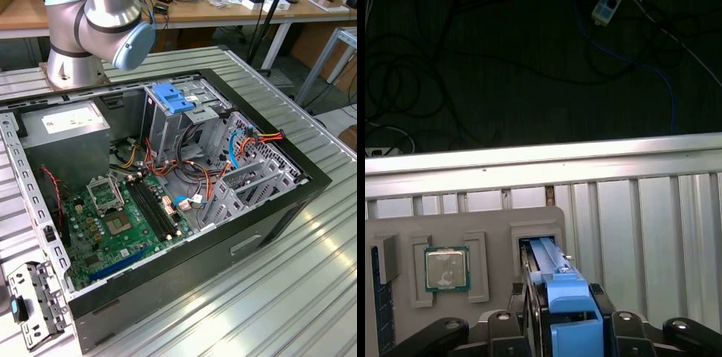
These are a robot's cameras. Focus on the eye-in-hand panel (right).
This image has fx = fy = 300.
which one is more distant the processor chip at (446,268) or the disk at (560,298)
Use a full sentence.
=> Of the two, the processor chip at (446,268) and the disk at (560,298), the farther is the processor chip.
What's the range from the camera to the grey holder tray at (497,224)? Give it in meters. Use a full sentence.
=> Seen from the camera, the grey holder tray at (497,224) lies at a depth of 0.254 meters.
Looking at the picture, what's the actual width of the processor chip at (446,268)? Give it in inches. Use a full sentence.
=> For the processor chip at (446,268), the width is 1.4 inches.
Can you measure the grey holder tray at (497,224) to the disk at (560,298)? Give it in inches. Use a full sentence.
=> The distance separating the grey holder tray at (497,224) and the disk at (560,298) is roughly 5.8 inches.
